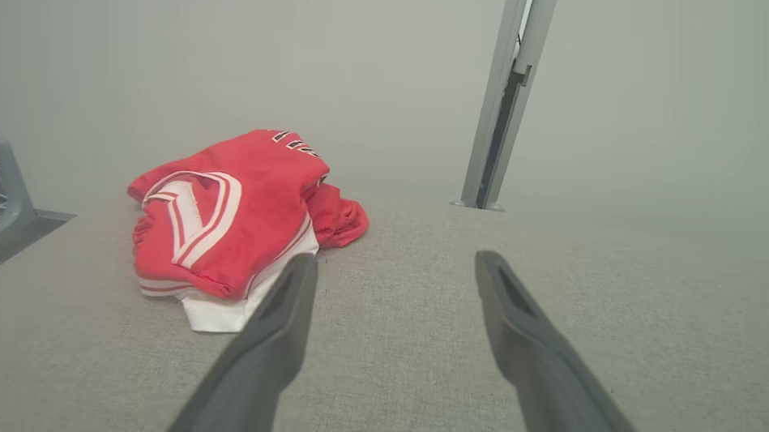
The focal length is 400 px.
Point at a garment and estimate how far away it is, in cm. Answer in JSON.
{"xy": [225, 227], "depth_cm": 29.6}
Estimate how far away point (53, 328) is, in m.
0.257
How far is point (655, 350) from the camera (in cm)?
29.1
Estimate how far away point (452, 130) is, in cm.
72.3
